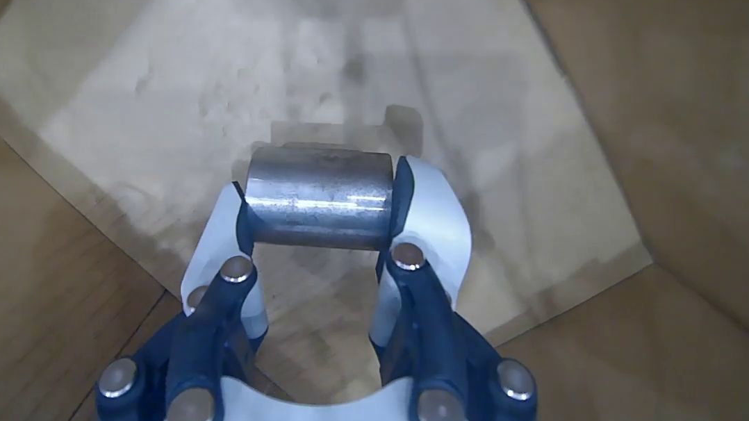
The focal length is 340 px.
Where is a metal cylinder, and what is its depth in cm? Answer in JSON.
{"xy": [306, 196], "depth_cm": 10.8}
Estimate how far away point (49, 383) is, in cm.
11.8
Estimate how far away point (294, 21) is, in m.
0.132
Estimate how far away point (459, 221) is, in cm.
9.3
